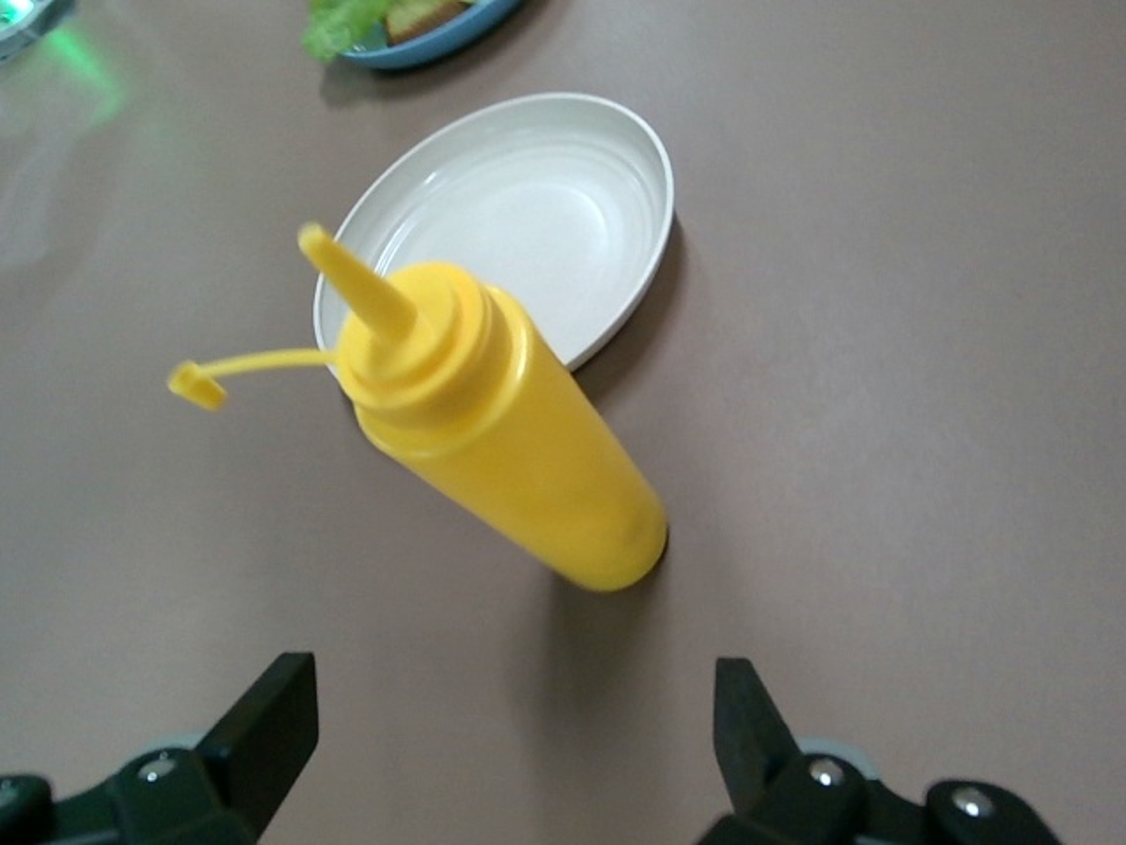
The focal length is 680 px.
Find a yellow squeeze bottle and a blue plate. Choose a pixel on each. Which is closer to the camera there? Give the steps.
Yellow squeeze bottle: at (454, 386), depth ≈ 14.1 cm
Blue plate: at (416, 51), depth ≈ 46.0 cm
Depths: 14.1 < 46.0
Closer to the camera: yellow squeeze bottle
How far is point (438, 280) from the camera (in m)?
0.147
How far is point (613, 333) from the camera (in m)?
0.288
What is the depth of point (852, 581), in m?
0.232
